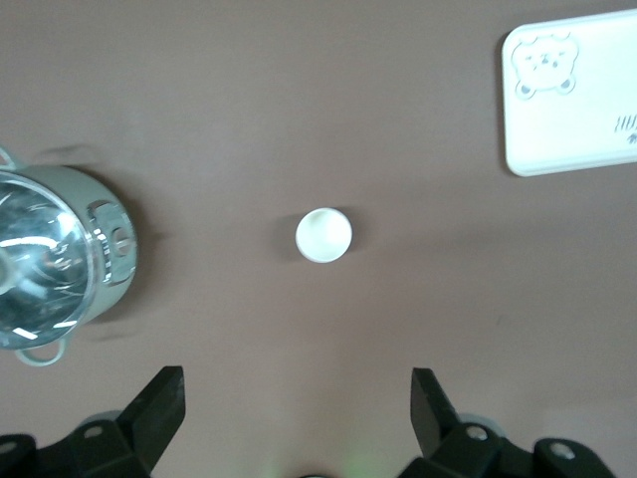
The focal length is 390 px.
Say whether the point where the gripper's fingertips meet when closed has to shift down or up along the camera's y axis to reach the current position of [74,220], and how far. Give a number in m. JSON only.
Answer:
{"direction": "up", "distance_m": 0.091}

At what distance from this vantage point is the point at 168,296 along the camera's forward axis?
2.130 feet

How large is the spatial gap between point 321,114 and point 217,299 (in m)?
0.35

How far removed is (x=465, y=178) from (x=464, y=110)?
106 millimetres

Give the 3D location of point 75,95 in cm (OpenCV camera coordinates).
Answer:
(-37.7, -22.7, 58.5)

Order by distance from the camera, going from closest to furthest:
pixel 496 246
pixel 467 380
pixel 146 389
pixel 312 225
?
1. pixel 146 389
2. pixel 312 225
3. pixel 496 246
4. pixel 467 380

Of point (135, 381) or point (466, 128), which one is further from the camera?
point (135, 381)

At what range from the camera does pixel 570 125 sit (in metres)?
0.60

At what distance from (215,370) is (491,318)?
1.606 feet

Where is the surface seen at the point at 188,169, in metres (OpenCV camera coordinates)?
(-0.211, -0.116, 0.609)

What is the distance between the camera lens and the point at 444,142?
607 mm

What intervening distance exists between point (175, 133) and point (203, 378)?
1.373ft

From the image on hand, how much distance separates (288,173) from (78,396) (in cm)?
54.6

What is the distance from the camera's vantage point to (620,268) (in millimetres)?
651

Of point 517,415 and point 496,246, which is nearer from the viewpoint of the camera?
point 496,246

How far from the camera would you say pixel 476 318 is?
0.66 m

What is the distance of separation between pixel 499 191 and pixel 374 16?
0.33m

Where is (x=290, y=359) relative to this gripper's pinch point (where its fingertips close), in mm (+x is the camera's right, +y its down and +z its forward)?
(-45, 142, 510)

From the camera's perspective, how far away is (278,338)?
66.6 centimetres

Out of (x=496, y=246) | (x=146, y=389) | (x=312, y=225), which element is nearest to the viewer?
(x=146, y=389)

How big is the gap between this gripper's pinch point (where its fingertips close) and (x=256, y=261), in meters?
0.49

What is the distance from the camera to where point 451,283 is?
65.1cm

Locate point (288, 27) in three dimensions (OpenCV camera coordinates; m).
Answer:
(-0.050, -0.322, 0.571)

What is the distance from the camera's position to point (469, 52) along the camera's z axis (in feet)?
1.91

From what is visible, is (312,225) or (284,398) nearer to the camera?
(312,225)

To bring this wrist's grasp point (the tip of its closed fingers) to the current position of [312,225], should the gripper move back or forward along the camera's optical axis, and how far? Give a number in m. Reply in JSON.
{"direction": "forward", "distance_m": 0.403}

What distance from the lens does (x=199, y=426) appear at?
2.290 ft
